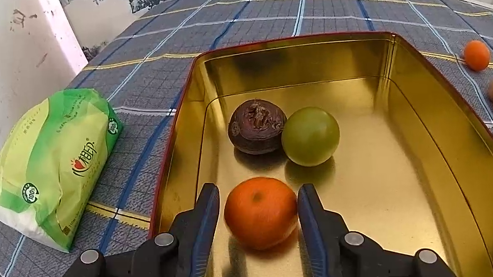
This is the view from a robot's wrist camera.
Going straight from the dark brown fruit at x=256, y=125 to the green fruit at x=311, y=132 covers 3.8 cm.
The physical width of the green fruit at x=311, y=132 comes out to 3.5 cm.
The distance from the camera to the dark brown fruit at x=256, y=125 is 16.6 cm.
